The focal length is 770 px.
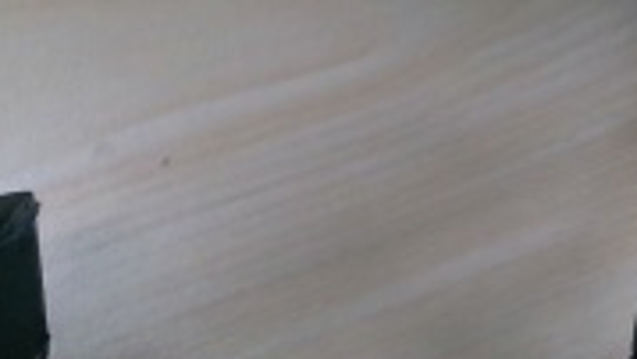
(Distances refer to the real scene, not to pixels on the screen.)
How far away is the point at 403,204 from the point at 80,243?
0.053 m

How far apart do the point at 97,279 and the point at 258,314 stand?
0.025 metres

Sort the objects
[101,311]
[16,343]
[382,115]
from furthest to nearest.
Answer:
[382,115] > [101,311] > [16,343]

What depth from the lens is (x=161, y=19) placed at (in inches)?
5.67

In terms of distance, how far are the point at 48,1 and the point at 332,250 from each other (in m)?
0.073

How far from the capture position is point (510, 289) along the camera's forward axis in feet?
0.402

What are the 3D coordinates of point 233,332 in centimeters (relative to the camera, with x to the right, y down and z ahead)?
(-1.3, 2.3, 11.3)

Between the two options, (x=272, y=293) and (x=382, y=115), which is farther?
(x=382, y=115)

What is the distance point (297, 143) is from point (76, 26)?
0.048 meters

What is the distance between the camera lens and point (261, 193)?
0.126 m

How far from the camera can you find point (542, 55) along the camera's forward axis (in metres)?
0.150

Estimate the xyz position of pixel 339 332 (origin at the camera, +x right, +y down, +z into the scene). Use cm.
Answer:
(0.3, 2.3, 11.5)

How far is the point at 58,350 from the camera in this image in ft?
0.356

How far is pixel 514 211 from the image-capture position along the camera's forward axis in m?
0.130

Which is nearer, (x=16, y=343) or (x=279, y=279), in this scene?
(x=16, y=343)

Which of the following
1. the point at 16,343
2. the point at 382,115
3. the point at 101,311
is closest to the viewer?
the point at 16,343

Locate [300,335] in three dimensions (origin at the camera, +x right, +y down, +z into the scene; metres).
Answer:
(-0.003, 0.023, 0.114)

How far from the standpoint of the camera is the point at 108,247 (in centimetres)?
11.8

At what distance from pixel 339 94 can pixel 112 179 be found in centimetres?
4.3

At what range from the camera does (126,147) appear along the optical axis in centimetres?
12.8

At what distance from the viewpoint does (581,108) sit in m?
0.144

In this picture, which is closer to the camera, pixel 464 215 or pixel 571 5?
pixel 464 215
